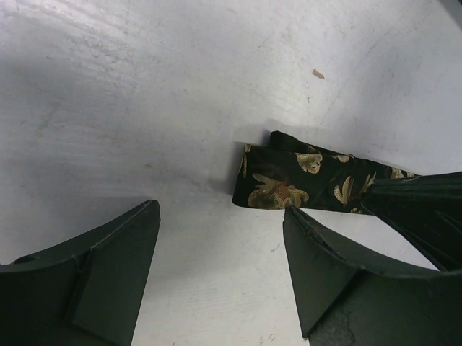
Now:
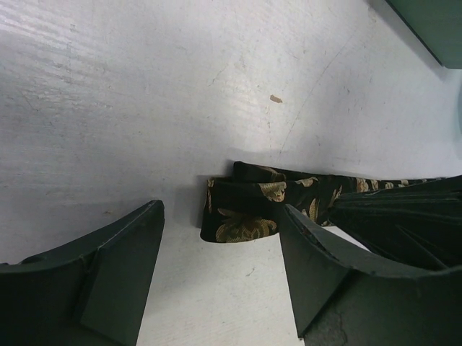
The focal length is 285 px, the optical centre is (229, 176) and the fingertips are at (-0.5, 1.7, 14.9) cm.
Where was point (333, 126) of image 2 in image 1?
[373, 110]
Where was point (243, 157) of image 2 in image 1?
[280, 129]
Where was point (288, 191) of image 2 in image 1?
[323, 164]
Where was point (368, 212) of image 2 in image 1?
[407, 197]
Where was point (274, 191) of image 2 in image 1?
[309, 161]
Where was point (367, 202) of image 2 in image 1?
[406, 187]
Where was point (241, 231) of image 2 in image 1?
[273, 198]
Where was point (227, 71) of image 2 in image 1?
[272, 39]
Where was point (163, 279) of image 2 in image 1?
[192, 240]
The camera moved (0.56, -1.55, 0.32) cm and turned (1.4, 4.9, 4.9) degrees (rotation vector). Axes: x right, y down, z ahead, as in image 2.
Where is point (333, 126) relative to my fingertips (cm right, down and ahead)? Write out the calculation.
Match in image 1: (373, 110)
Lens distortion: small
Corrected for the turn = (373, 110) rotated by (-1.4, -4.9, -4.9) degrees = (337, 109)
Parallax in y = 109 - 126 = -17 px
Pixels from centre = 109 - 176 = -67 px
Depth = (focal length · move down - pixels from centre · move ahead) / parallax = (285 · (-1.55) - (-67) · 0.32) / (-17) = (-441.75 - (-21.44)) / (-17) = -420.31 / (-17) = 24.7 cm
Right of the camera = (x - centre x) · depth / focal length = (333 - 229) · 24.7 / 285 = 9.0 cm
Down from the camera = (y - centre y) · depth / focal length = (126 - 176) · 24.7 / 285 = -4.3 cm
Offset = (right, down, depth) - fingertips = (9.0, -4.3, 24.7) - (-0.5, 1.7, 14.9) = (9.5, -6.0, 9.8) cm
Between the fingers? no
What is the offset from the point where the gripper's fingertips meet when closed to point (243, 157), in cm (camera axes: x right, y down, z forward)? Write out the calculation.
Match in image 1: (280, 129)
Lens distortion: small
Corrected for the turn = (280, 129) rotated by (-1.4, -4.9, -4.9) degrees = (251, 134)
Parallax in y = 134 - 157 = -23 px
Pixels from centre = 134 - 176 = -42 px
Depth = (focal length · move down - pixels from centre · move ahead) / parallax = (285 · (-1.55) - (-42) · 0.32) / (-23) = (-441.75 - (-13.44)) / (-23) = -428.31 / (-23) = 18.6 cm
Right of the camera = (x - centre x) · depth / focal length = (243 - 229) · 18.6 / 285 = 0.9 cm
Down from the camera = (y - centre y) · depth / focal length = (157 - 176) · 18.6 / 285 = -1.2 cm
Offset = (right, down, depth) - fingertips = (0.9, -1.2, 18.6) - (-0.5, 1.7, 14.9) = (1.4, -2.9, 3.7) cm
Between the fingers? no
